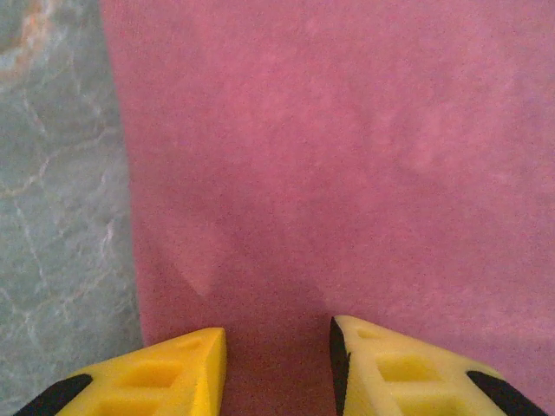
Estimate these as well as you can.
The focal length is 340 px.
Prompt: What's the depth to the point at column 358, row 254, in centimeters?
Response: 10 cm

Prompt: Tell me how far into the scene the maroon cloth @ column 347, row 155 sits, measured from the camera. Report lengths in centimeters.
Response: 11 cm

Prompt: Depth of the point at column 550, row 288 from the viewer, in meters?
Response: 0.11 m

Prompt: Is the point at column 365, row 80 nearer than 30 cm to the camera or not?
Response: yes

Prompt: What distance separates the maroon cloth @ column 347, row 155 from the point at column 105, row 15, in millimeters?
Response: 84 mm

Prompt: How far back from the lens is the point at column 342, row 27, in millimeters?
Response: 113 mm

